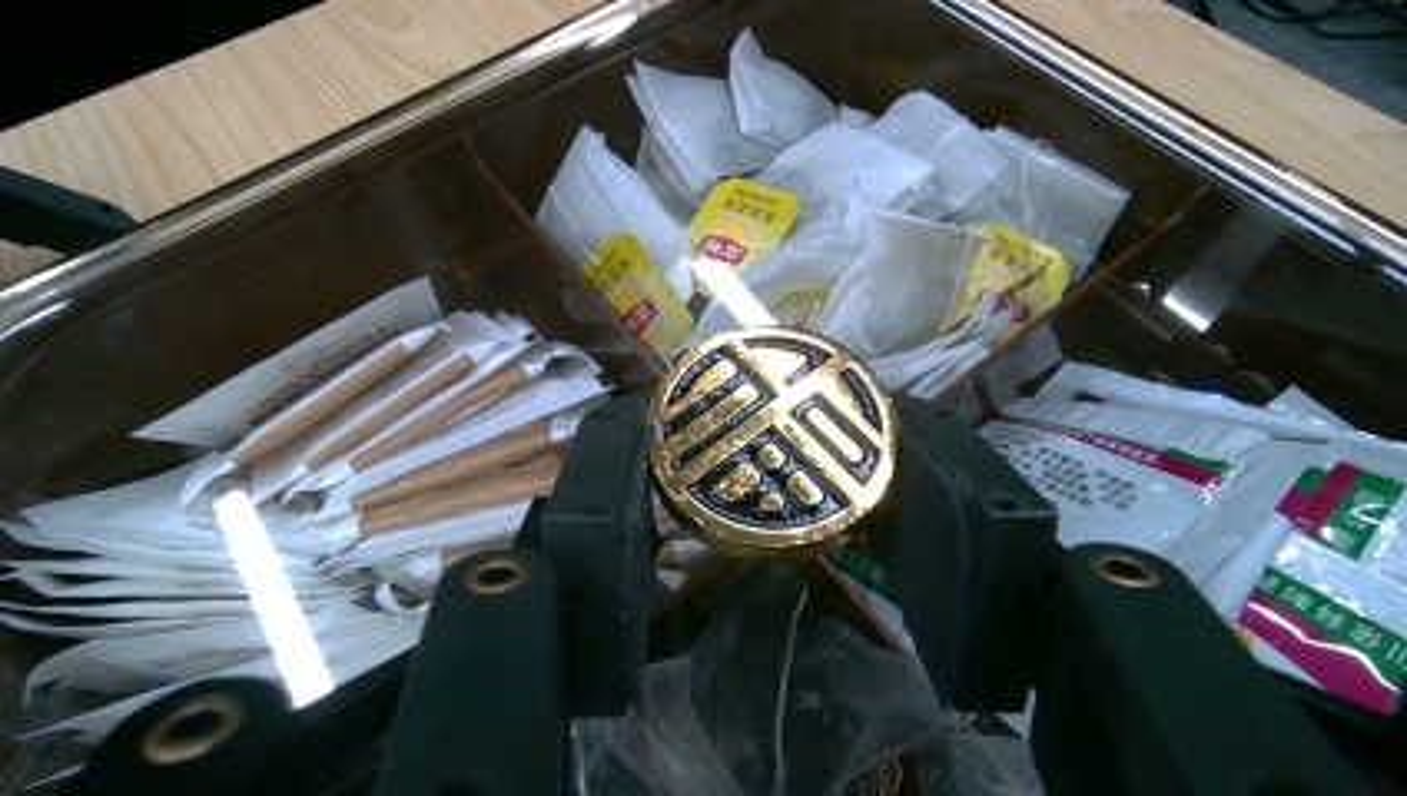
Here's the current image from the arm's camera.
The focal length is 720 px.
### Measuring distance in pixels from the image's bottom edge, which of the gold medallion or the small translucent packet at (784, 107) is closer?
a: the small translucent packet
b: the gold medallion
b: the gold medallion

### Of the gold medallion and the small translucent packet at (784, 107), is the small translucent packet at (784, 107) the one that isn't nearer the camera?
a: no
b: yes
b: yes

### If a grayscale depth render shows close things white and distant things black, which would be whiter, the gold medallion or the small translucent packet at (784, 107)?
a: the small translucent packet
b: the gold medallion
b: the gold medallion

